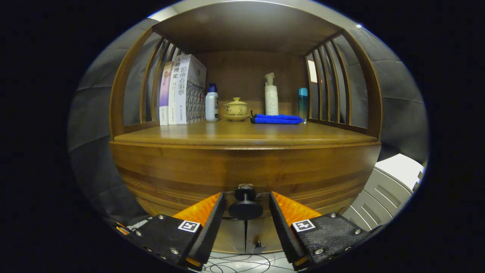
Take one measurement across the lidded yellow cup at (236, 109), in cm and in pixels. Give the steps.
Physical span ≈ 6.8 cm
Edges: (224, 109), (247, 109)
Span in the image = 247 - 224 = 23 px
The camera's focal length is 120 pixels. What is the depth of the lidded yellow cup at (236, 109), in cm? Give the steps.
Depth = focal length * physical span / span in the image = 120 * 6.8 / 23 = 35.5 cm
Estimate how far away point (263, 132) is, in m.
0.184
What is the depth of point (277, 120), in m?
0.310
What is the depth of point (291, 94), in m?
0.449
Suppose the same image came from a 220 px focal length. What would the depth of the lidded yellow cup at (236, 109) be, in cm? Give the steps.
Depth = focal length * physical span / span in the image = 220 * 6.8 / 23 = 65.0 cm
